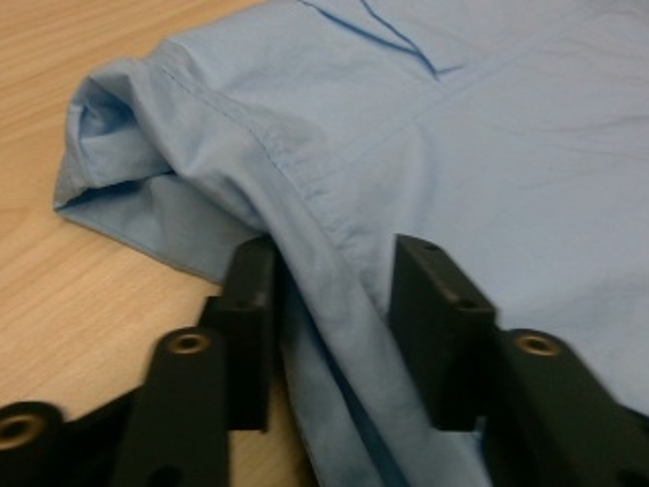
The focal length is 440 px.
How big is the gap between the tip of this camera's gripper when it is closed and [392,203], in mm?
23

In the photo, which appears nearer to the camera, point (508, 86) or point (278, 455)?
point (278, 455)

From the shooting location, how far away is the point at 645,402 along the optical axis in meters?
0.094

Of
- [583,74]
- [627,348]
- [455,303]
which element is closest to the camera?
[455,303]

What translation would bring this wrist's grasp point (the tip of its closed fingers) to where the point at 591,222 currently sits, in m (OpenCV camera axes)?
(0.068, -0.013, 0.007)

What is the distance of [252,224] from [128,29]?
122mm

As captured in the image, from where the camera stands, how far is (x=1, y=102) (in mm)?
139

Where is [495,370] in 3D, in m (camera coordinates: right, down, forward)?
(0.026, 0.019, 0.068)

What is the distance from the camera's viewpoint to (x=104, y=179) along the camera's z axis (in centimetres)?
9.9

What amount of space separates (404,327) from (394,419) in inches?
0.68

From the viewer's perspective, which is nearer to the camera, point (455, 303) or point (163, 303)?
point (455, 303)

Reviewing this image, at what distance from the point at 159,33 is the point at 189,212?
0.344 ft

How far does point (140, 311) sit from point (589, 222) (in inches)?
4.66

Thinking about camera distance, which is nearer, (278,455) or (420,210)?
(278,455)

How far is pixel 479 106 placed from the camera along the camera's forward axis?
15.0 cm

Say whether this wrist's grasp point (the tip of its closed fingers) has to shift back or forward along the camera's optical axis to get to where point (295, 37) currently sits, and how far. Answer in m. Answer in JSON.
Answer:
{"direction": "forward", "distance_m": 0.038}

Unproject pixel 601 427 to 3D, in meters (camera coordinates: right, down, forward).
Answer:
(0.032, 0.021, 0.053)

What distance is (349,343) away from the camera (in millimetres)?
90

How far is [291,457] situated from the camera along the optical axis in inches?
3.34

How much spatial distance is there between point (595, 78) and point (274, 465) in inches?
6.78

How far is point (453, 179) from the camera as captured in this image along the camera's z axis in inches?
4.94

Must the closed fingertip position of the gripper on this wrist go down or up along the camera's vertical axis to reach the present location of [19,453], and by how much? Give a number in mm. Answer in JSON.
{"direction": "down", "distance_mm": 17}

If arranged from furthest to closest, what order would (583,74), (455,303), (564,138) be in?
(583,74) > (564,138) > (455,303)

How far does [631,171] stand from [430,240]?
0.075 meters

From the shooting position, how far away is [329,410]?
0.276 feet

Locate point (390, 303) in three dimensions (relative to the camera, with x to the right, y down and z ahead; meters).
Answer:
(0.014, 0.013, 0.095)

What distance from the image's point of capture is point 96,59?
0.155 m
